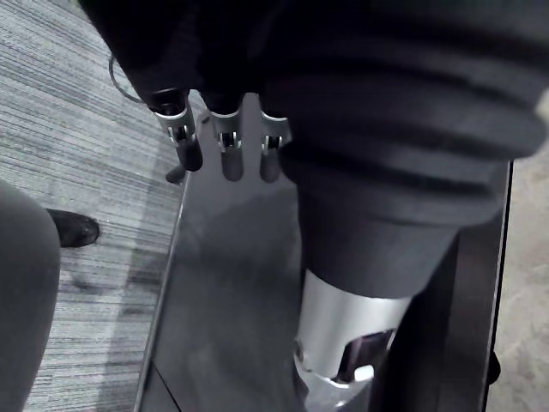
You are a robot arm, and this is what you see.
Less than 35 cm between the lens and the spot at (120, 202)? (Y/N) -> N.
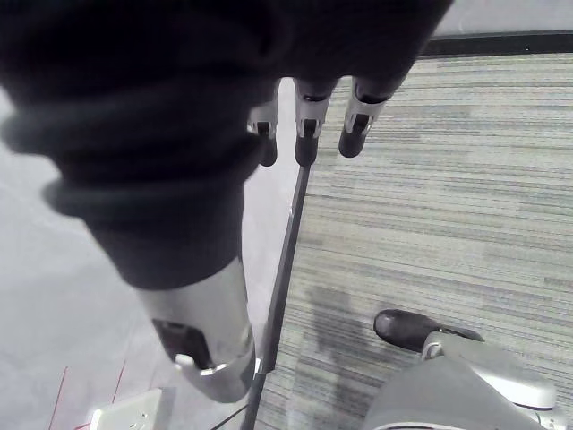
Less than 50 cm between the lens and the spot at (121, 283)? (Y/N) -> Y.
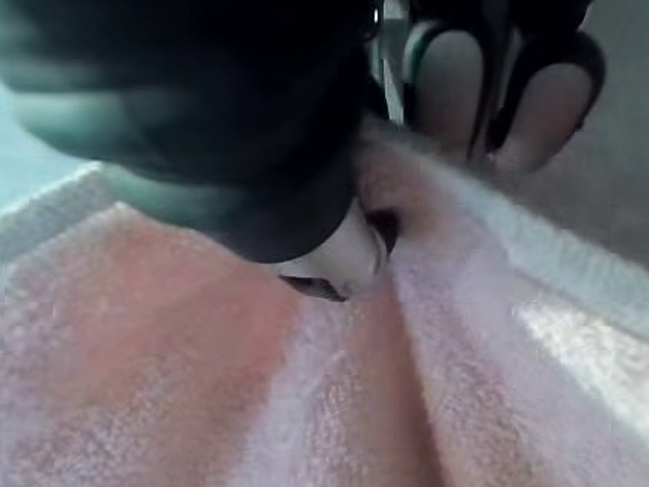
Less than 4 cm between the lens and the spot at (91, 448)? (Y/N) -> N.
